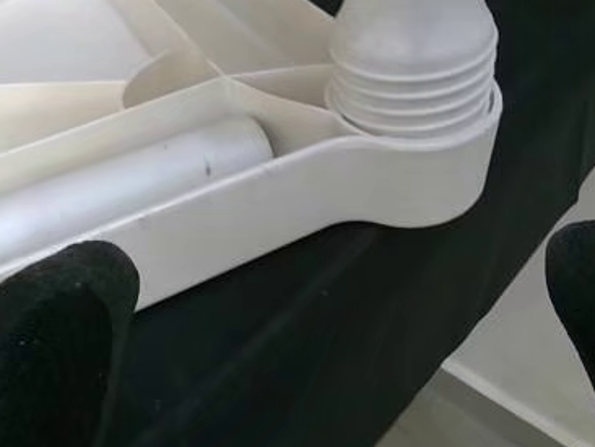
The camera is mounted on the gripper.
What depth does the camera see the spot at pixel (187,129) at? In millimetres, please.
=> 218
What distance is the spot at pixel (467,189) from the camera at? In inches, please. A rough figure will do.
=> 9
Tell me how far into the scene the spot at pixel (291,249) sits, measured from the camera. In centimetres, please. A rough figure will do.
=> 22
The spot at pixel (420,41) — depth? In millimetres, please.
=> 182
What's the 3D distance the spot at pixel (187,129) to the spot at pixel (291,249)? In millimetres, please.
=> 53
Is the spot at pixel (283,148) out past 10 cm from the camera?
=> yes
